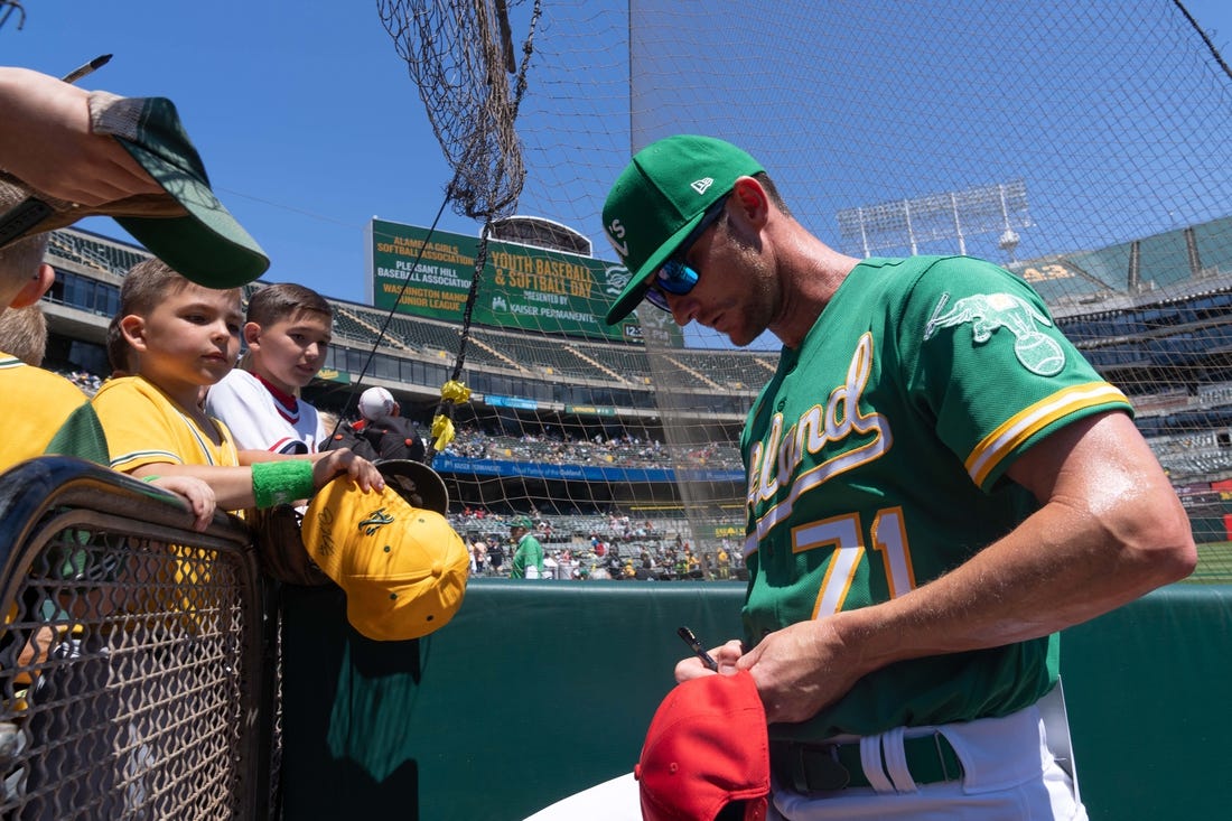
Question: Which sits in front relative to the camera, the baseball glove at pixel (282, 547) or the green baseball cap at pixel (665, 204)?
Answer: The green baseball cap.

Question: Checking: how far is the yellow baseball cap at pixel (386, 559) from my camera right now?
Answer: About 1.143 meters.

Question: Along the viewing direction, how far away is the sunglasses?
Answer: About 0.990 meters.

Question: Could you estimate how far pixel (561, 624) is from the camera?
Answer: About 1.553 meters.

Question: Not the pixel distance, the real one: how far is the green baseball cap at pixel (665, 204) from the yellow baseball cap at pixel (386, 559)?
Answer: About 0.592 meters.

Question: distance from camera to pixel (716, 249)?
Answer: About 0.986 meters.

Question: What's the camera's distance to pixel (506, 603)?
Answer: About 1.544 meters.

